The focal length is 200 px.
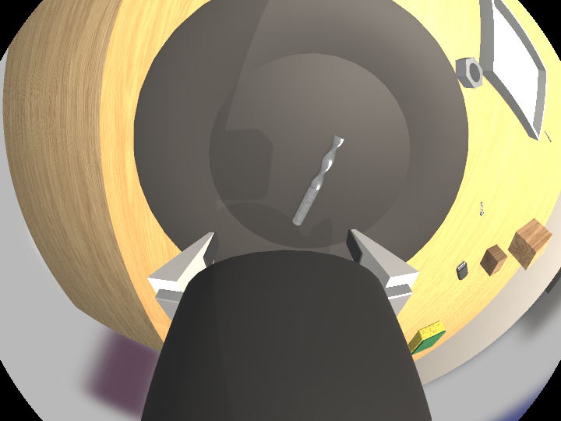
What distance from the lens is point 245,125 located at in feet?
0.393

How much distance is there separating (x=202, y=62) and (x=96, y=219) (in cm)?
192.0

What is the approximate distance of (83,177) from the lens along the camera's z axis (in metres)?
0.995

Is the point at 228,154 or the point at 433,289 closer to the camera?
the point at 228,154

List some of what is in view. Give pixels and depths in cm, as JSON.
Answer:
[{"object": "sponge", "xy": [426, 337], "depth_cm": 28.8}, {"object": "nut", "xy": [460, 79], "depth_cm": 8.8}, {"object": "plug", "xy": [462, 270], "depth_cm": 19.8}, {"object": "cube", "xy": [493, 260], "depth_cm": 17.4}, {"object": "plate", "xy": [281, 113], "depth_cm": 11.6}]

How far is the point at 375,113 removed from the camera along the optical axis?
0.113 m

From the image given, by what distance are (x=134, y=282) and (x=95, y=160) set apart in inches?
55.17

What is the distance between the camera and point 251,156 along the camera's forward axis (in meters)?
0.131

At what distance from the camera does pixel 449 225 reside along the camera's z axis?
0.544 feet

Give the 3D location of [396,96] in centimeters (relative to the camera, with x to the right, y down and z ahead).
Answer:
(8.0, -7.9, 10.5)

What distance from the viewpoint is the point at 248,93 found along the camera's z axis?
10.9 cm

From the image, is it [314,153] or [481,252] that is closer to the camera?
[314,153]

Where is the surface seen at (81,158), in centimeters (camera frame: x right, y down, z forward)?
(-151.5, -39.4, 91.8)

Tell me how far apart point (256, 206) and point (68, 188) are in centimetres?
209.2

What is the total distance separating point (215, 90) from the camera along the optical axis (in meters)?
0.105

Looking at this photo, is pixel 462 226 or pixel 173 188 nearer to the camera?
pixel 173 188

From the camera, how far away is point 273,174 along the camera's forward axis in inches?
5.41

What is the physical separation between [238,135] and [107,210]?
5.552ft
